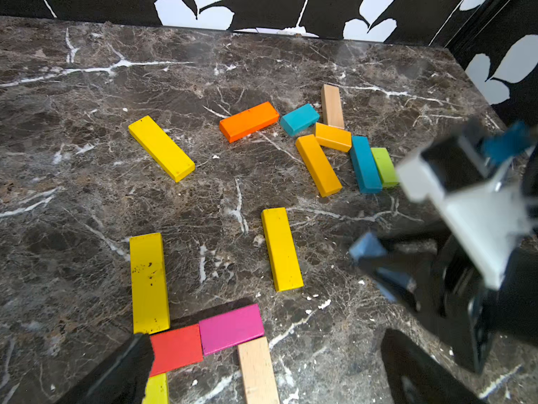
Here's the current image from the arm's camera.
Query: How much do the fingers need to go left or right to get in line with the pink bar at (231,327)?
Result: Left by 0.031 metres.
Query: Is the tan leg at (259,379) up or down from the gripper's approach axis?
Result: Down.
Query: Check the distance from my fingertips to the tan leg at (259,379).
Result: ~0.159 metres.
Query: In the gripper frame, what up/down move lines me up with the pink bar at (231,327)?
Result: Down by 0.115 metres.
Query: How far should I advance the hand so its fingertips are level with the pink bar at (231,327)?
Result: ~0.094 metres.
